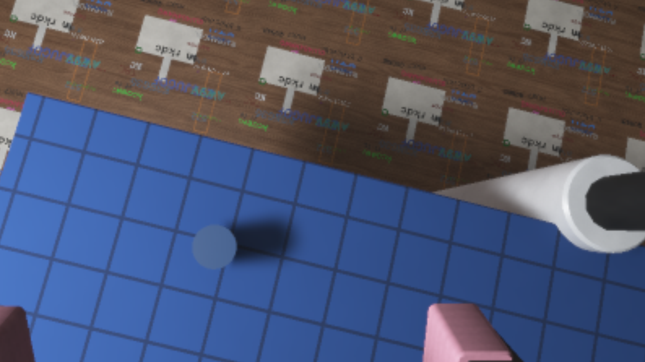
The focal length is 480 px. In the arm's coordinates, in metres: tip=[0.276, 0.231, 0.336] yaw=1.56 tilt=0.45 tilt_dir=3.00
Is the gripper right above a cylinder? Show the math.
Cylinder: pixel (213, 247)
Where the gripper would land: (236, 263)
Gap right in the picture ≈ -0.017 m
Gap up in the picture ≈ 0.016 m
Picture right, in the arm's axes = (cos(yaw), sin(yaw)) = (cos(1.56), sin(1.56)) = (0.011, 1.000)
Picture up, in the arm's axes = (-sin(yaw), cos(yaw)) = (-1.000, 0.011)
Move = gap right · picture right + gap up · picture up = -0.017 · (0.011, 1.000) + 0.016 · (-1.000, 0.011) = (-0.016, -0.017) m
Goal = tip + move = (0.276, 0.231) + (-0.016, -0.017) = (0.260, 0.214) m
Distance to move = √((-0.016)² + (-0.017)²) = 0.023 m
Lined up (within 0.02 m)? 0.023 ≥ 0.02, so no
